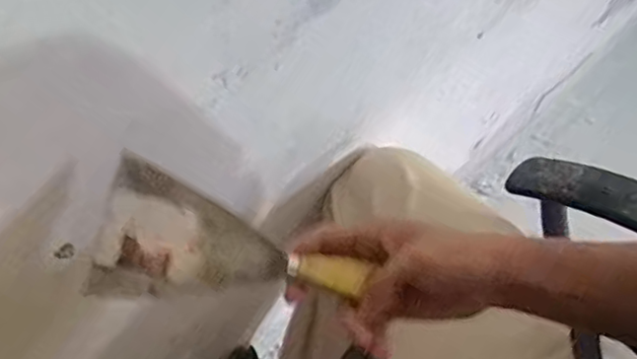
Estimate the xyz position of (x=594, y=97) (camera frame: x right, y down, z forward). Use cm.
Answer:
(60.0, -17.9, 142.3)

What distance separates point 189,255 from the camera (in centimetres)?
43.2

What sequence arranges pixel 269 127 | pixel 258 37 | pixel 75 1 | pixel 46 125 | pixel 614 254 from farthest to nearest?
pixel 269 127 > pixel 258 37 > pixel 614 254 > pixel 46 125 > pixel 75 1

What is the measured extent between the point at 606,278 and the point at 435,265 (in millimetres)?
115

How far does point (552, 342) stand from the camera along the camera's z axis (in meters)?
0.571

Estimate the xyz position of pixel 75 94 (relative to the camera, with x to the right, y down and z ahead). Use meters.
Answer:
(-0.151, -0.053, 0.407)

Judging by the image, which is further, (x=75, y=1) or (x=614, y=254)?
(x=614, y=254)

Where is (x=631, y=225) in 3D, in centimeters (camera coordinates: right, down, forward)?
(26.6, 3.9, 55.6)

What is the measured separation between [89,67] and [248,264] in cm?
16.2

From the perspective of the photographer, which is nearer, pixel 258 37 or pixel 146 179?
pixel 146 179

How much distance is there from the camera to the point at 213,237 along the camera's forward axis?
0.436 m

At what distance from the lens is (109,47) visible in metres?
0.403

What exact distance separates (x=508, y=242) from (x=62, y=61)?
313 millimetres

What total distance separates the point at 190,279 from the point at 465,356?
0.282 meters

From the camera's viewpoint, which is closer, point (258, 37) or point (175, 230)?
point (175, 230)

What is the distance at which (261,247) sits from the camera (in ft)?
1.463

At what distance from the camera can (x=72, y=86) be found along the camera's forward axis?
0.401 metres

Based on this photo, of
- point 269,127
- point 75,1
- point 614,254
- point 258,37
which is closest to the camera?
point 75,1

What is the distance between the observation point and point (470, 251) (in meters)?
0.452

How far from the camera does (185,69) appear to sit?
0.467m

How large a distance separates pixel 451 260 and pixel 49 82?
28.3cm

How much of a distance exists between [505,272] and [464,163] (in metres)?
0.825

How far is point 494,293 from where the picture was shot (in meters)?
0.461
